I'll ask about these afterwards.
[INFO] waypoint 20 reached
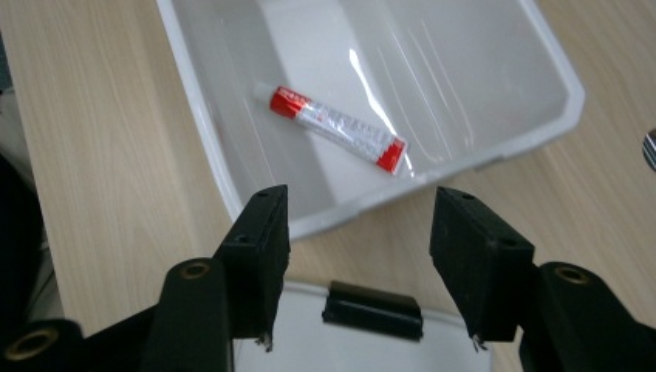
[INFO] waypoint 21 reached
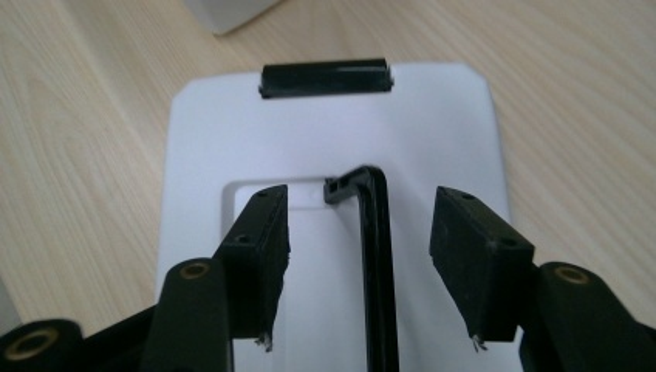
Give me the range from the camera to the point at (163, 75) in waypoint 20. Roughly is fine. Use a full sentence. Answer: The point at (163, 75) in waypoint 20 is at a depth of 30 cm.
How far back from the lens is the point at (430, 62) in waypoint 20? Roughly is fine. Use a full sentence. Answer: The distance between the lens and the point at (430, 62) in waypoint 20 is 31 cm.
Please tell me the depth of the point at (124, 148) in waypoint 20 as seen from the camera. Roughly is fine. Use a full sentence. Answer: The point at (124, 148) in waypoint 20 has a depth from the camera of 29 cm.
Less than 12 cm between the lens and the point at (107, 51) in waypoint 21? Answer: No.
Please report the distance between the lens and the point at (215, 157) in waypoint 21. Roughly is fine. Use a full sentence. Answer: The picture puts the point at (215, 157) in waypoint 21 at a depth of 18 cm.
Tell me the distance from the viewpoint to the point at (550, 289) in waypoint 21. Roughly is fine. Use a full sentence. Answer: The point at (550, 289) in waypoint 21 has a depth from the camera of 6 cm.
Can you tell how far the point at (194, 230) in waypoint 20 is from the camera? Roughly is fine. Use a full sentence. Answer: The distance between the lens and the point at (194, 230) in waypoint 20 is 27 cm.
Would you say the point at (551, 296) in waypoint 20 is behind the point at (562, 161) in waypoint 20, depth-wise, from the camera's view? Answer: No.
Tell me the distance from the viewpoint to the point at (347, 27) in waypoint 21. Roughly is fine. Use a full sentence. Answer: From the lens, the point at (347, 27) in waypoint 21 is about 21 cm away.
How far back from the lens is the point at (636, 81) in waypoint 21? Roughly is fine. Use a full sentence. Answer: In camera coordinates, the point at (636, 81) in waypoint 21 has a depth of 20 cm.
